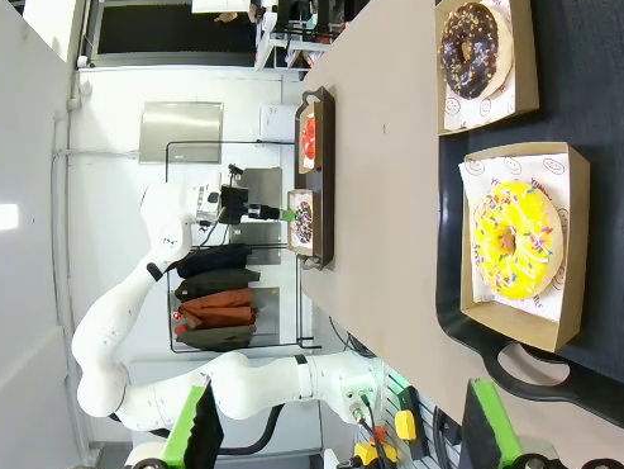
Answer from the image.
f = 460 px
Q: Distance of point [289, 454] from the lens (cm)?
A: 466.7 centimeters
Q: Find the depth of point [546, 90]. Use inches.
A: 12.9 inches
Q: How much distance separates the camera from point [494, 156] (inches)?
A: 14.3 inches
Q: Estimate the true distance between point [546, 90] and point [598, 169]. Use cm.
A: 8.7 centimeters
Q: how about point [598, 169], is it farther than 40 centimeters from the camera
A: no
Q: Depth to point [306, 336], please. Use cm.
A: 472.6 centimeters
